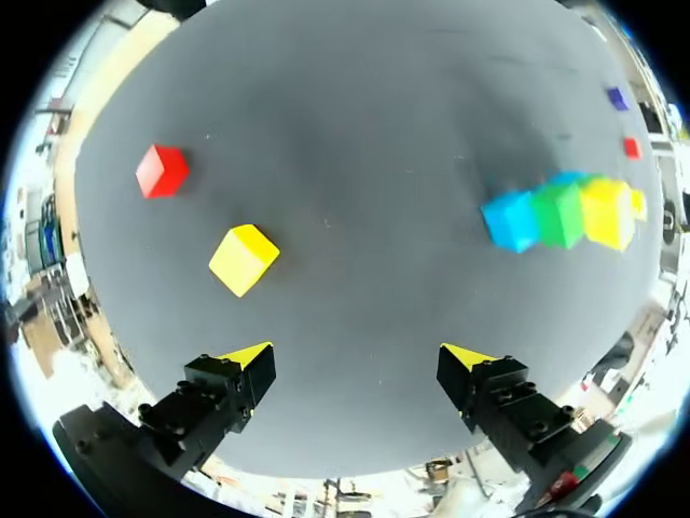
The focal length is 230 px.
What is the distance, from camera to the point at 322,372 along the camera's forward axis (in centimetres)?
17.8

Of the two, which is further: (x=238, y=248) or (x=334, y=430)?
(x=334, y=430)

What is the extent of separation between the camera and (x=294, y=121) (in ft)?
0.418

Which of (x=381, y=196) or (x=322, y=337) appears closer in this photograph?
(x=381, y=196)

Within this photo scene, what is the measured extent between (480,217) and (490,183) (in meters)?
0.027

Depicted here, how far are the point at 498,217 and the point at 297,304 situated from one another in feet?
0.503

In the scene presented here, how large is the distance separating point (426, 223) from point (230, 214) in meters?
0.138

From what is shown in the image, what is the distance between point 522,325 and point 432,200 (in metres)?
0.151

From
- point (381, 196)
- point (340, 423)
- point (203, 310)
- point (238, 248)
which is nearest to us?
point (238, 248)

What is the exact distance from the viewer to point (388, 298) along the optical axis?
16.0cm

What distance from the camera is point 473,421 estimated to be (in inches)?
2.35

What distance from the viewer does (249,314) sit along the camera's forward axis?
16.4cm

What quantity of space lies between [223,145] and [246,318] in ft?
0.447

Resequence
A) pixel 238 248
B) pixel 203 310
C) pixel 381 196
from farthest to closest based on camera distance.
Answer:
pixel 203 310
pixel 381 196
pixel 238 248

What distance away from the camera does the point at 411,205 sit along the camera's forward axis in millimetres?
143

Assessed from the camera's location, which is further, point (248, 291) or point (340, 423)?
point (340, 423)

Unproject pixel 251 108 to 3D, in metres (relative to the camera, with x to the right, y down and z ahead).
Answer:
(-0.075, -0.112, 0.123)

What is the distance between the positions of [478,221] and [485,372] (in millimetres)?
116

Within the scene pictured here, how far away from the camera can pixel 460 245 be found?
0.493ft

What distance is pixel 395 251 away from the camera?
15.1 centimetres

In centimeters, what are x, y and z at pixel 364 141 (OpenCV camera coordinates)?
(0.6, -7.9, 13.2)

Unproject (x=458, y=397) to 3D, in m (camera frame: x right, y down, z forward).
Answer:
(0.043, 0.056, 0.076)

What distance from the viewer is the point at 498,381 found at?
5.7cm
